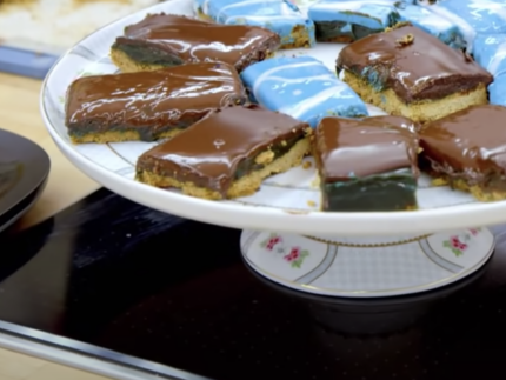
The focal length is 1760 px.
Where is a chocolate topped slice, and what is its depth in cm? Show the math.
Pixel: (148, 101)
Edge pixels: (68, 118), (242, 85)
Apparent size = √((242 - 68)² + (118 - 85)²) = 177 px
Actual size ≈ 8.0 cm
Distance = focal length × actual size / apparent size = 1760 × 8.0 / 177 = 79.5 cm
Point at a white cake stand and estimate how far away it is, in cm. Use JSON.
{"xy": [357, 237], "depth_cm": 77.9}
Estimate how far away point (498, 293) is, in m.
0.794
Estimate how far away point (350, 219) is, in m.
0.706
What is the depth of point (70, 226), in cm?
85.9
